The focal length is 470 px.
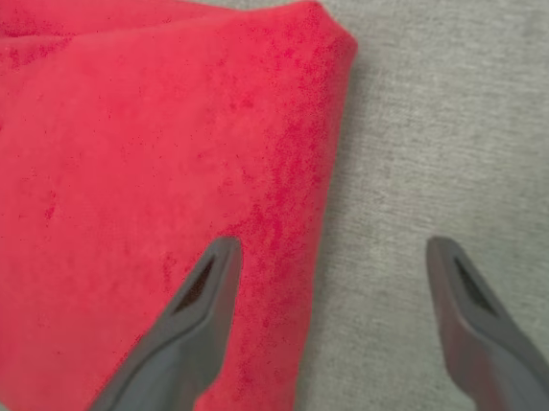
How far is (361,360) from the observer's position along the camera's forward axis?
0.154 meters

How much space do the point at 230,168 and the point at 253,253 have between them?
0.087 ft

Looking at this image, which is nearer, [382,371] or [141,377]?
[141,377]

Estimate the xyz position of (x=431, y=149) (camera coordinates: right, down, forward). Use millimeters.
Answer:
(51, -18, 148)

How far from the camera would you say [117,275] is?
0.525 feet

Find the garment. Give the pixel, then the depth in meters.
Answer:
[78,170], 0.162 meters

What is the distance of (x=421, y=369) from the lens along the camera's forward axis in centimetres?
14.7

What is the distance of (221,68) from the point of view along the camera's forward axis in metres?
0.142

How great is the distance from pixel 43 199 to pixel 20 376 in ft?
0.227

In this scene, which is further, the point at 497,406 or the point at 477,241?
the point at 477,241

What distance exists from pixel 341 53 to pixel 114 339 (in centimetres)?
12.0

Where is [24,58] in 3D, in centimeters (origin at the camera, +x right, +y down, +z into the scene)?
(-8.4, -5.0, 16.9)

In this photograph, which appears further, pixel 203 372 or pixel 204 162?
pixel 204 162

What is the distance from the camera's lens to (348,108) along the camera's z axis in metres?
0.157

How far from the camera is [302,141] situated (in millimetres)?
137

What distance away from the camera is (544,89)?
0.139m

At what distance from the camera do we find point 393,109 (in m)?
0.153

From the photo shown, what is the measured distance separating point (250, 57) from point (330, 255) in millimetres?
68
